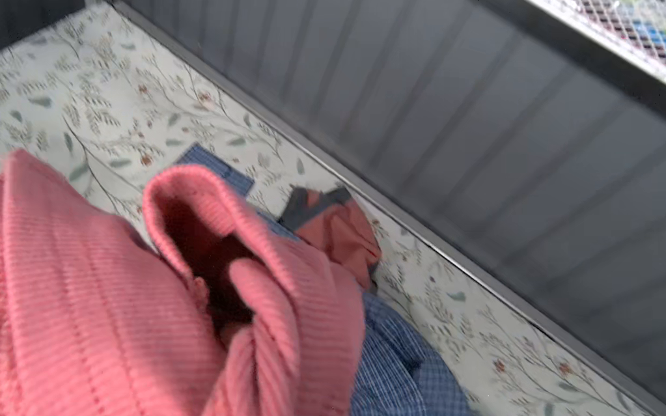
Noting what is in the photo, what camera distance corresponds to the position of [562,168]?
54.2 cm

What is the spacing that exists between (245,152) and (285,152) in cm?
6.2

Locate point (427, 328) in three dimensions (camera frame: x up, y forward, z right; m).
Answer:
(-0.144, 0.582, 0.113)

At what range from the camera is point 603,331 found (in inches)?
25.50

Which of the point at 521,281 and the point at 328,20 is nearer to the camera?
the point at 328,20

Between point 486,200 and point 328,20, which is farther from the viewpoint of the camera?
point 486,200

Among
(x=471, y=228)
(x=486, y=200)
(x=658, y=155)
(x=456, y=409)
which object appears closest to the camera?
(x=456, y=409)

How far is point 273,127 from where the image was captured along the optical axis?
26.78 inches

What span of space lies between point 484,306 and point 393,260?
13.3 cm

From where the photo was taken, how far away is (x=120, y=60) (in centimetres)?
64.3

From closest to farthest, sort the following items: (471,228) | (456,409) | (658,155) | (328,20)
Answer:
1. (456,409)
2. (658,155)
3. (328,20)
4. (471,228)

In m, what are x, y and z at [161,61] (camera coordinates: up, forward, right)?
(0.219, 0.668, -0.277)

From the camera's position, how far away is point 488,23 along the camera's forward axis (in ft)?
1.604

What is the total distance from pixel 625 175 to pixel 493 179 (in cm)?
12.8

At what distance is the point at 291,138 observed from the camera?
685mm

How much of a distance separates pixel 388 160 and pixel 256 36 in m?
0.259

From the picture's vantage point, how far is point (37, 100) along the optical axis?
55.9 cm

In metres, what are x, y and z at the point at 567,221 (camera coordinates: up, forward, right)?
(-0.016, 0.578, 0.270)

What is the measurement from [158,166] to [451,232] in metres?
0.430

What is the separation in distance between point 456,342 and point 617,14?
0.377m

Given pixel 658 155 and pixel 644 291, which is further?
pixel 644 291

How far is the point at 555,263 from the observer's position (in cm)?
62.3

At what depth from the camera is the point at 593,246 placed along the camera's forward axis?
57.9 centimetres
